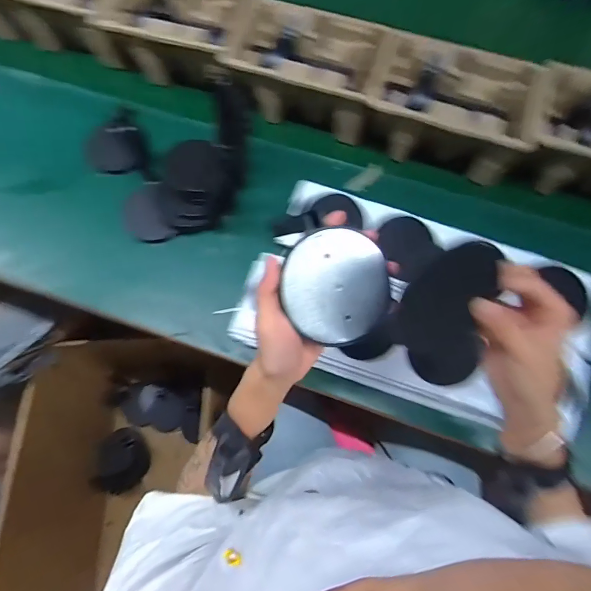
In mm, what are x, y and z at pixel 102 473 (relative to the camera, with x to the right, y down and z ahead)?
(-530, 489, 1061)

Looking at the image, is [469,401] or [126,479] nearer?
[469,401]

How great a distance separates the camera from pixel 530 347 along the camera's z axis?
31.0 cm

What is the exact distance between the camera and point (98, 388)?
3.587ft

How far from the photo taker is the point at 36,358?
2.718 feet

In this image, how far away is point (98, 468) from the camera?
1048 millimetres

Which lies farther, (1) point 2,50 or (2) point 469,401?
(1) point 2,50

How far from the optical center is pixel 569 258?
0.69 metres

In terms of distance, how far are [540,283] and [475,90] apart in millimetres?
446

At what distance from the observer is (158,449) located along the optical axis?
1.17 metres

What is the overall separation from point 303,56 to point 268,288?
1.569 ft

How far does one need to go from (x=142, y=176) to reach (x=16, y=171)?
8.07 inches

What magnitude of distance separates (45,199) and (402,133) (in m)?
0.56

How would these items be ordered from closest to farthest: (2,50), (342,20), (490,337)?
(490,337) → (342,20) → (2,50)

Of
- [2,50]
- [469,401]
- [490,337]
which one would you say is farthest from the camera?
[2,50]

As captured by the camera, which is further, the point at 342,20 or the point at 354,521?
the point at 342,20

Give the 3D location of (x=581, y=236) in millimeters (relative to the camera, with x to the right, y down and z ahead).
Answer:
(439, -90, 595)

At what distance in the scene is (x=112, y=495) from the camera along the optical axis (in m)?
1.07

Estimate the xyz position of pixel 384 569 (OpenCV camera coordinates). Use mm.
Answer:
(59, 181, 255)

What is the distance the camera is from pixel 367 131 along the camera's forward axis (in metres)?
0.61

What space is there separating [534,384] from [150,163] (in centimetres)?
57.6

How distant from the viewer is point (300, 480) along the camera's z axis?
15.85 inches

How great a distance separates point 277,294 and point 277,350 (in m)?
0.05
